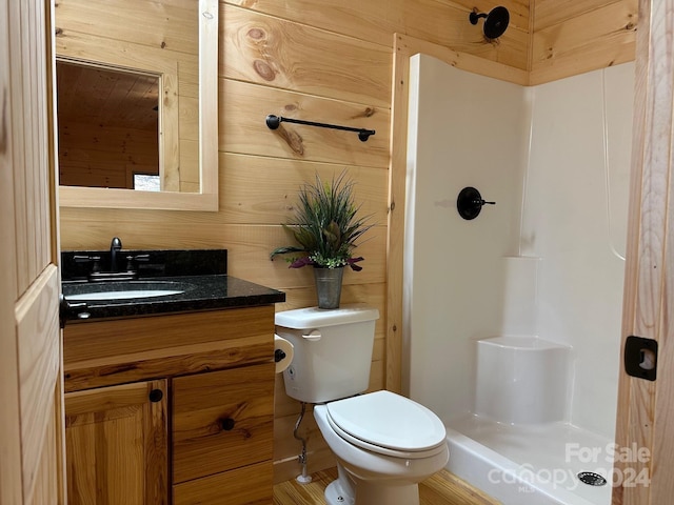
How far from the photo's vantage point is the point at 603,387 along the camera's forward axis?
2182mm

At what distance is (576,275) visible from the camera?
231 cm

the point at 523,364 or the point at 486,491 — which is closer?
the point at 486,491

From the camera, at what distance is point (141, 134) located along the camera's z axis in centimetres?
158

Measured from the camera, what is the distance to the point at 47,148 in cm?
68

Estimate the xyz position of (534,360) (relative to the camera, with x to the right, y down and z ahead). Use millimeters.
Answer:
(974, 532, 2277)

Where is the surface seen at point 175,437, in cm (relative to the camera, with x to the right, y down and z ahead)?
(-41, 47, 118)

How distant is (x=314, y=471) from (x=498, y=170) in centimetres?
173

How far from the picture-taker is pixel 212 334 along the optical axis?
1.21 metres

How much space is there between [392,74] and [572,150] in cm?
101

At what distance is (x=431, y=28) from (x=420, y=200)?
2.70 feet

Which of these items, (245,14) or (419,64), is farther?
(419,64)

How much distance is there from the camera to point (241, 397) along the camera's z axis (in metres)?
1.27

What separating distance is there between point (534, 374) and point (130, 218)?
196cm

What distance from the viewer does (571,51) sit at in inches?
92.2

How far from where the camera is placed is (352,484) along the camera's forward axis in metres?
1.68

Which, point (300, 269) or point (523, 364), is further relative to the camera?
point (523, 364)

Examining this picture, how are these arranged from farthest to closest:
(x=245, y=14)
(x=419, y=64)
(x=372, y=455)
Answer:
(x=419, y=64) > (x=245, y=14) > (x=372, y=455)

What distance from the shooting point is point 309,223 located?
1.87 meters

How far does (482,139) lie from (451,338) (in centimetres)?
102

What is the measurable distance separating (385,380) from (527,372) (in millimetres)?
720

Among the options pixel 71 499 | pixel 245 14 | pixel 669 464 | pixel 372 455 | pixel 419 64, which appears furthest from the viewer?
pixel 419 64

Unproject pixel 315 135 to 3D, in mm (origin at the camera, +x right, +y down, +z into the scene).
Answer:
(-90, -489, 1922)
